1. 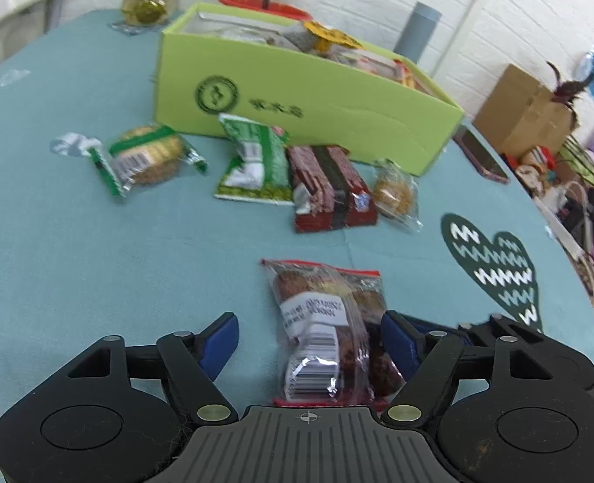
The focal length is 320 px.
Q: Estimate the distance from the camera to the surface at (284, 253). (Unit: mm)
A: 210
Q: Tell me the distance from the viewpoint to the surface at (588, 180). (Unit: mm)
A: 734
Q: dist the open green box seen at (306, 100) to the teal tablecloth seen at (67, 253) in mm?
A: 212
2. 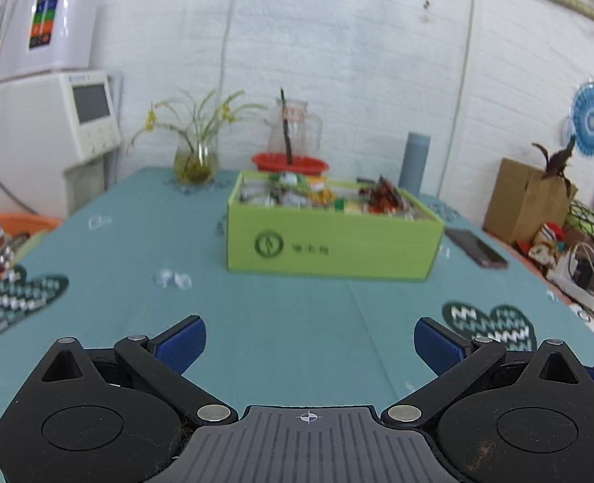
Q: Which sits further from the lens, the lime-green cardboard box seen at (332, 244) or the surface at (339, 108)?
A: surface at (339, 108)
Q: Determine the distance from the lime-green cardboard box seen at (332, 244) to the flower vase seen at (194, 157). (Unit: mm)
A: 461
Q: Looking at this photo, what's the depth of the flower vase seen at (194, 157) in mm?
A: 706
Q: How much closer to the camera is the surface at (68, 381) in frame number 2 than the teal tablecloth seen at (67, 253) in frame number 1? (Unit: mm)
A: 97
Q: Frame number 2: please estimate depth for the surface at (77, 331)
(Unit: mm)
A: 260
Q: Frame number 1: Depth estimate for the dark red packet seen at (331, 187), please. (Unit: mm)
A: 230
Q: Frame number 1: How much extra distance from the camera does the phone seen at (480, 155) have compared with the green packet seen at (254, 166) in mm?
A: 223
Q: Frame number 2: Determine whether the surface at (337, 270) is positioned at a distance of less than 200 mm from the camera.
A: No
